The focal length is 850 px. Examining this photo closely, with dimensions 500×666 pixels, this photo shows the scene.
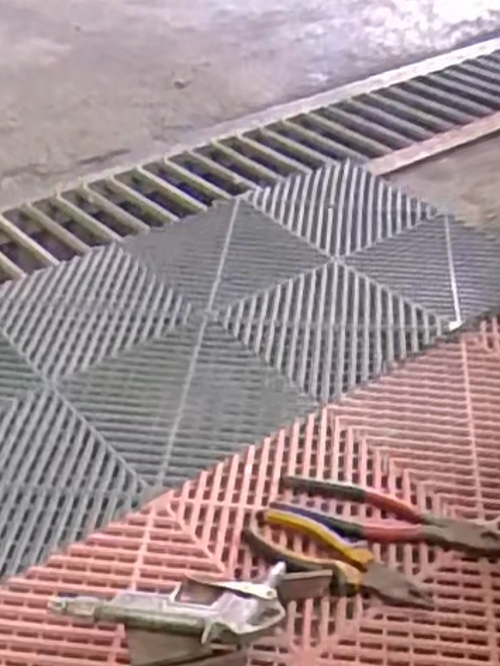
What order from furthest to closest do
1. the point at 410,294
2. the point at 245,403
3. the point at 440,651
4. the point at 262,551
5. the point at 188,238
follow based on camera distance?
the point at 188,238
the point at 410,294
the point at 245,403
the point at 262,551
the point at 440,651

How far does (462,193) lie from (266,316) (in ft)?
1.524

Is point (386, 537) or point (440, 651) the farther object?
point (386, 537)

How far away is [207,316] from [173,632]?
1.530 feet

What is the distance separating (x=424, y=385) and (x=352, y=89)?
3.014ft

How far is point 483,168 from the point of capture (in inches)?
52.74

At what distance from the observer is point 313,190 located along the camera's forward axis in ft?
4.019

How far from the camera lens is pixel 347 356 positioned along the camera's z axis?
2.995 feet

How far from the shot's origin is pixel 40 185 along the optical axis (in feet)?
4.419

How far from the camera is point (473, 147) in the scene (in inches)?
55.54

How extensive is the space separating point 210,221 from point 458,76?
0.859 meters

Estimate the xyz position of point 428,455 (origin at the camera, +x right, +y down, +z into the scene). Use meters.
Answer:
(0.169, 0.116, 0.799)

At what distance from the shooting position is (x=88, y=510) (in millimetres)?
737

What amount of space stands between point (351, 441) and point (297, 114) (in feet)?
2.886

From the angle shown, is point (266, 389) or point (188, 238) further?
point (188, 238)

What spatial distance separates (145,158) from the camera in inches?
55.77

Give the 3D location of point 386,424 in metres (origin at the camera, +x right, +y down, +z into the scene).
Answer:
(0.134, 0.091, 0.833)

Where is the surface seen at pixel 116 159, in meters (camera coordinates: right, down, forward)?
(-0.222, -0.285, 1.420)

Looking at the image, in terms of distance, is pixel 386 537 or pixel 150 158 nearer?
pixel 386 537

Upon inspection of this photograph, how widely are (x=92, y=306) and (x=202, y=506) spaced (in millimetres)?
353

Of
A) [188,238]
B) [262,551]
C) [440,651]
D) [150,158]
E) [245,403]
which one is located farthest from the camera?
[150,158]

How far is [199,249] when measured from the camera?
110.8 cm

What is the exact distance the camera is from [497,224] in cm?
117.5
